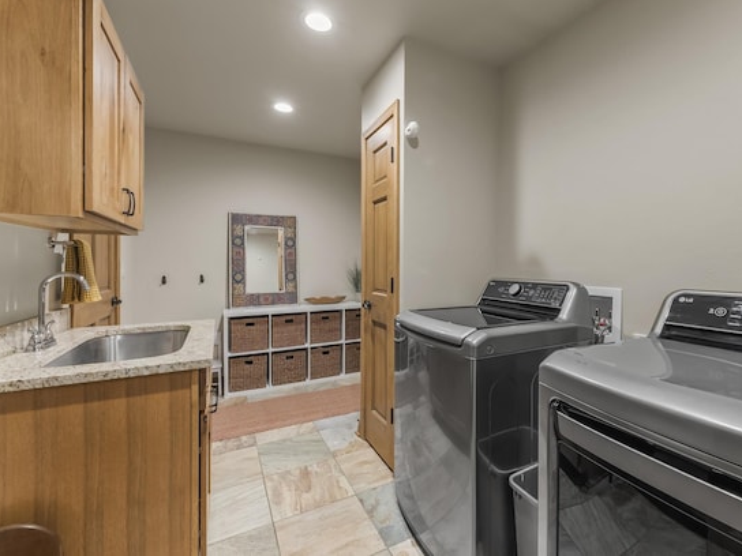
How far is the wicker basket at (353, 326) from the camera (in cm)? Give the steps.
Edge pixels: (352, 309), (352, 339)
Real size ≈ 33.5 cm
Size in the image = 339 − 309 = 30 px
Focal length ≈ 350 px
Depth = focal length × real size / size in the image = 350 × 33.5 / 30 = 390.8 cm
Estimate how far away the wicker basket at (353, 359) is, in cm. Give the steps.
Edge pixels: (352, 342), (352, 373)
Real size ≈ 33.7 cm
Size in the image = 373 − 342 = 31 px
Depth = focal length × real size / size in the image = 350 × 33.7 / 31 = 380.5 cm
